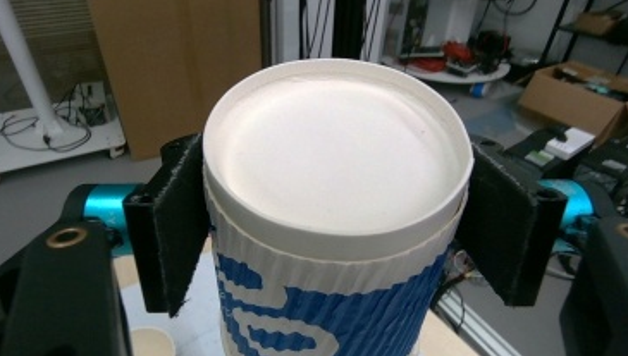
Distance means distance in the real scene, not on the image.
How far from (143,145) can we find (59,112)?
0.604 metres

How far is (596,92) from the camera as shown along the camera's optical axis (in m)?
2.171

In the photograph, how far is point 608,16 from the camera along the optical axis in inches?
94.41

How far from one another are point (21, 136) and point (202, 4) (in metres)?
1.182

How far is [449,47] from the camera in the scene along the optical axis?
8.878 ft

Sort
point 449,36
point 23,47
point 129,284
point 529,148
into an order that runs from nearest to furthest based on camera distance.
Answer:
1. point 129,284
2. point 529,148
3. point 23,47
4. point 449,36

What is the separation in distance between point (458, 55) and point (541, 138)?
1316mm

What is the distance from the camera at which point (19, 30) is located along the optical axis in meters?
1.604

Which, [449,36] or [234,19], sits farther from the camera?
[449,36]

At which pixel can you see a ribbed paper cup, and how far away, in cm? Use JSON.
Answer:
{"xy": [332, 257], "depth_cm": 7.3}

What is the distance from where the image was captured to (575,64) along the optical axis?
2.477 metres

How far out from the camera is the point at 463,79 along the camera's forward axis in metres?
2.601

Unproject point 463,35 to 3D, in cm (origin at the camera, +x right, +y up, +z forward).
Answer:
(109.9, 105.2, 279.0)

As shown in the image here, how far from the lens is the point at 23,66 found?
5.474ft

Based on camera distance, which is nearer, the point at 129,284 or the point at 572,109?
the point at 129,284

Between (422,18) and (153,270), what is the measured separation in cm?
307.3

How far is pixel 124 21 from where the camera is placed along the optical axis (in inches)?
60.94

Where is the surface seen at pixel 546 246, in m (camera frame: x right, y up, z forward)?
(0.047, -0.014, 0.077)
